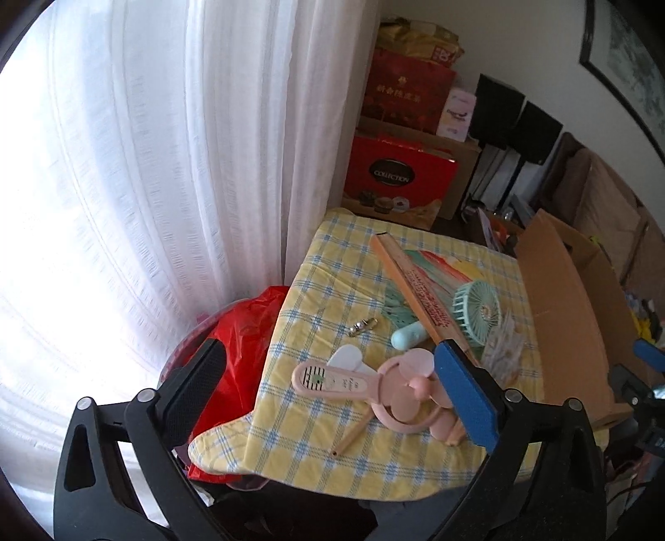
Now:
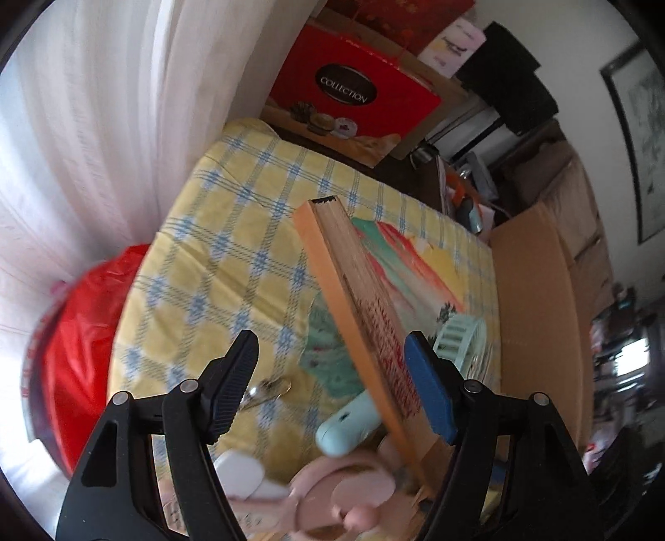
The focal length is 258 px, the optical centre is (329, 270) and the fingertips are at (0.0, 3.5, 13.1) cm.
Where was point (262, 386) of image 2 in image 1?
[362, 323]
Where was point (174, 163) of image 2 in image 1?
[301, 233]
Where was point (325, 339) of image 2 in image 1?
[394, 303]
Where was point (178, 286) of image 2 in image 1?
[318, 282]
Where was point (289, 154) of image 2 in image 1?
[364, 223]
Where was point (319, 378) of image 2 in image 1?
[392, 320]
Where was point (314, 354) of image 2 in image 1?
[388, 308]
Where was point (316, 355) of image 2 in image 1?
[390, 309]
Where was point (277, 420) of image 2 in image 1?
[371, 341]
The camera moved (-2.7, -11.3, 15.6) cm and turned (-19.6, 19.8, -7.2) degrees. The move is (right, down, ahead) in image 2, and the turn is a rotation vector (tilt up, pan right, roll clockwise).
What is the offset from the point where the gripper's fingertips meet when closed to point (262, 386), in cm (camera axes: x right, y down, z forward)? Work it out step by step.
Same point in image 1: (362, 323)
Lens distortion: large, but it has little effect on this depth
Corrected for the turn = (362, 323) rotated by (19.6, -19.8, 7.2) degrees = (270, 231)
Disparity in y = 231 - 386 = -155 px
Pixels from centre = 231 - 270 = -39 px
Depth = (focal length * move down - pixels from centre * move ahead) / disparity = (258 * (-11.3) - (-39) * 15.6) / (-155) = (-2915.4 - (-608.4)) / (-155) = -2307 / (-155) = 14.9 cm
Right of the camera: about -4.3 cm
Down from the camera: about 7.4 cm
Offset = (right, down, depth) - fingertips = (-4.3, 7.4, 14.9) - (0.0, 3.5, 13.1) = (-4.3, 3.9, 1.8) cm
Between the fingers? no
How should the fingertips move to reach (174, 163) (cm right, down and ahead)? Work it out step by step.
Same point in image 1: (301, 233)
Lens distortion: too large to triangulate
Estimated depth: about 18.3 cm
Right of the camera: about -13.7 cm
Down from the camera: about -9.4 cm
Offset = (right, down, depth) - fingertips = (-13.7, -9.4, 18.3) - (0.0, 3.5, 13.1) = (-13.7, -12.9, 5.2) cm
Between the fingers? no
